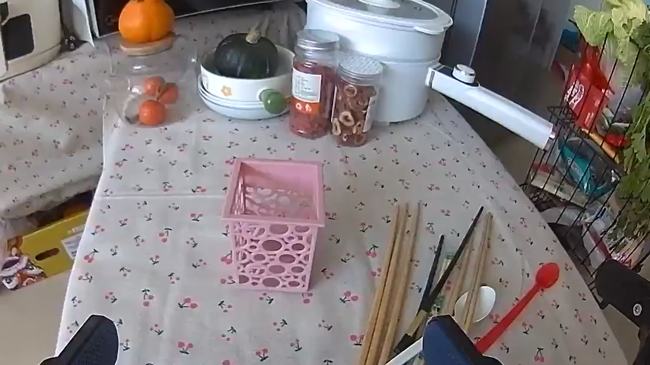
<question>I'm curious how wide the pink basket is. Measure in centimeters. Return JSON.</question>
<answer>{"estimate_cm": 7.1}</answer>
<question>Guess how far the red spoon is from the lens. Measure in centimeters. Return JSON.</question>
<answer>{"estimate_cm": 34.0}</answer>
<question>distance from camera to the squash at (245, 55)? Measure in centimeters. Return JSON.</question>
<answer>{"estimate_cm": 50.2}</answer>
